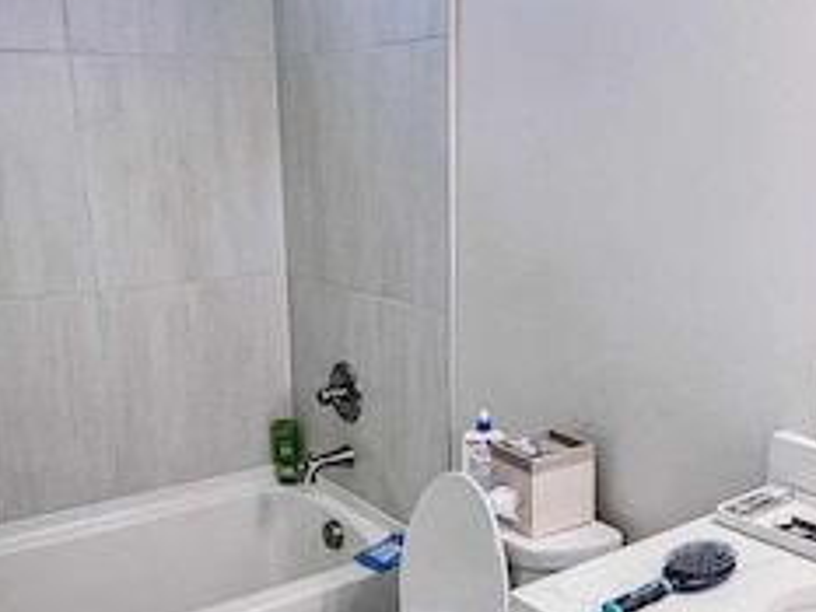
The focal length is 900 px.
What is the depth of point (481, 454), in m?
1.788
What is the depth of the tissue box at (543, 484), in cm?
171.5
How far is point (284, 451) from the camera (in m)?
2.777
